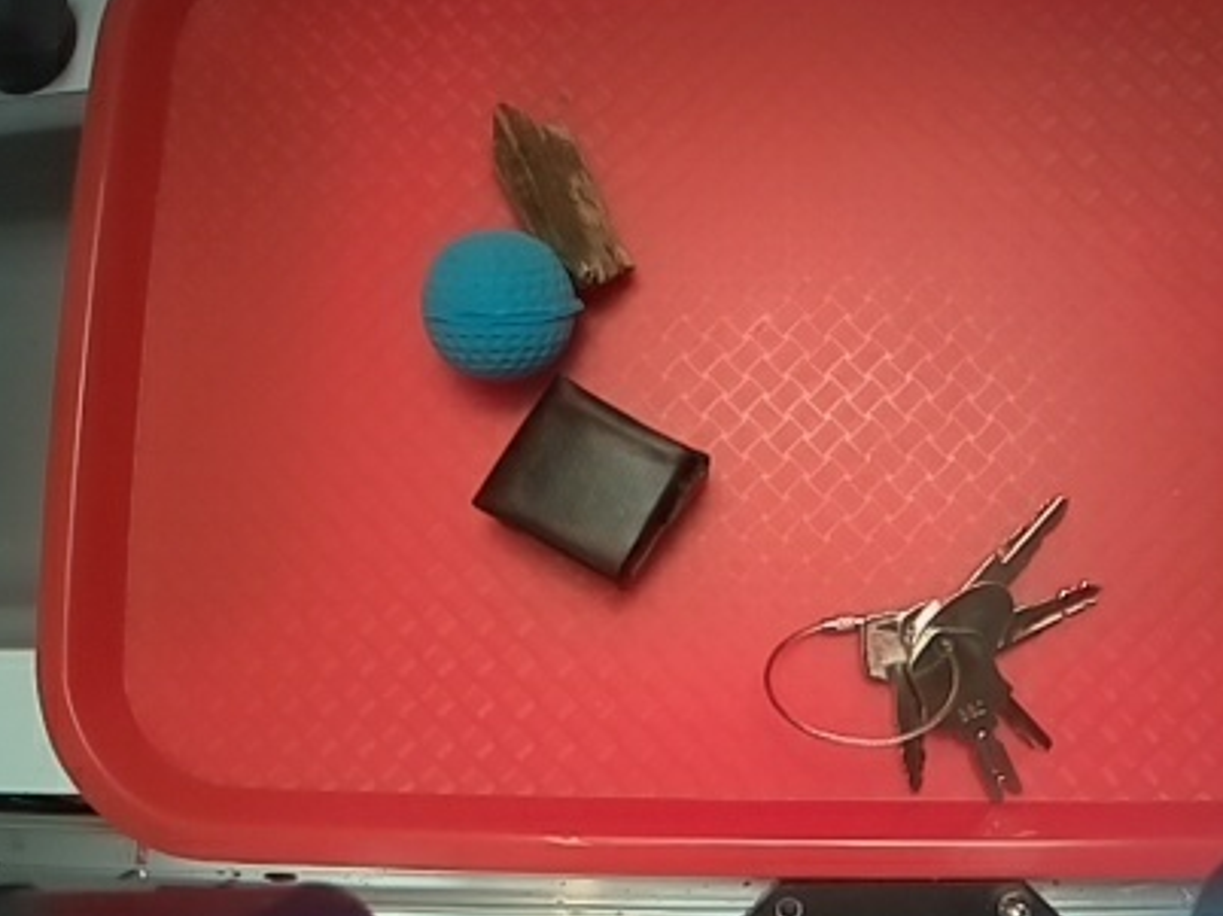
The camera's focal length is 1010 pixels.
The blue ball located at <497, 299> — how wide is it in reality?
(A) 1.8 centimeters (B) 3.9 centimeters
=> B
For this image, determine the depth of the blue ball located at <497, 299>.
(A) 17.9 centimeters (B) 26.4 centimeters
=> B
